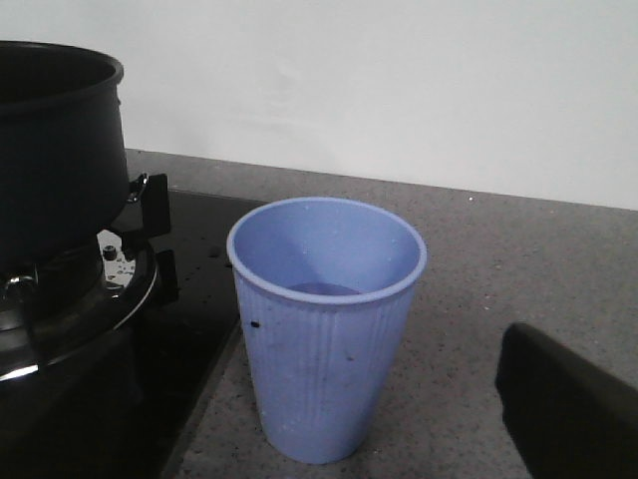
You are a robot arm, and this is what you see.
Looking at the pale blue ribbed cup, how wide is it?
a) 6.8 cm
b) 4.4 cm
a
Could you tell me how long the pale blue ribbed cup is in the real world?
a) 5.5 cm
b) 11.8 cm
b
